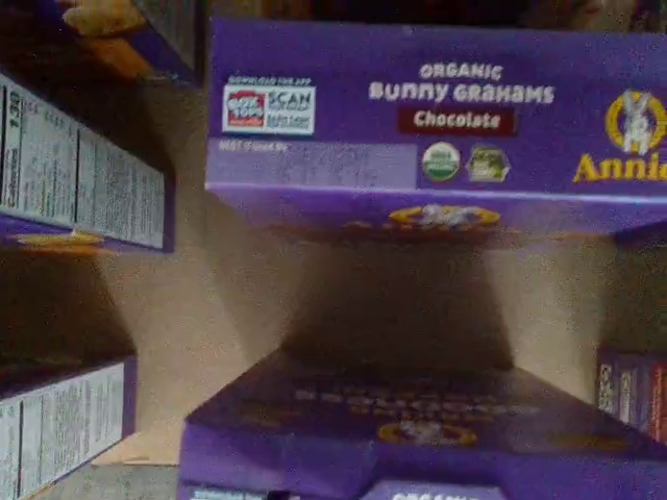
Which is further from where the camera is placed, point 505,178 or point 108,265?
point 108,265

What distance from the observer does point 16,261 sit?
1.216 ft

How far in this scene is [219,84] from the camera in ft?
0.55

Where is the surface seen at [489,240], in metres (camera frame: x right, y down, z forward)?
(0.066, -0.010, 0.283)

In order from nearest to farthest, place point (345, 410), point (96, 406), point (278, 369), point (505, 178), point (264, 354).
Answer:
point (505, 178) → point (345, 410) → point (278, 369) → point (96, 406) → point (264, 354)

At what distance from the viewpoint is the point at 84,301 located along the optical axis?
0.37 metres

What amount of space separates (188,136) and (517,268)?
0.681ft

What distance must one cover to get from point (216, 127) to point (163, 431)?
0.25m

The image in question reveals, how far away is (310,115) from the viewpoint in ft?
0.55

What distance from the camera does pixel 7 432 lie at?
0.761 ft

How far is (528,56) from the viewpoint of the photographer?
168 millimetres

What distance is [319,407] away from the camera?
0.666 ft

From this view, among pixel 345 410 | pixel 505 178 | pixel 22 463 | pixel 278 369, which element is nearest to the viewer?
pixel 505 178

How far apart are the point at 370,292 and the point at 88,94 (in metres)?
0.20

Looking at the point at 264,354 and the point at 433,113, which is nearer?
the point at 433,113

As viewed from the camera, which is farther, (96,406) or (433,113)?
(96,406)

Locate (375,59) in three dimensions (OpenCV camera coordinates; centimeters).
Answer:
(0.9, -5.4, 16.8)

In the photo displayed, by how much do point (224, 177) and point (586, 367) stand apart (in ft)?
0.89

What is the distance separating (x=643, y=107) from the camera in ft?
0.55

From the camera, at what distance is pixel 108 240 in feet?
0.91

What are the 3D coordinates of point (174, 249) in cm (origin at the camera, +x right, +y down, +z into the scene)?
(-9.9, -0.7, 36.9)

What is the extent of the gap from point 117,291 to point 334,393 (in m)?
0.19

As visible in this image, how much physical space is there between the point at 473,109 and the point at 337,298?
8.39 inches
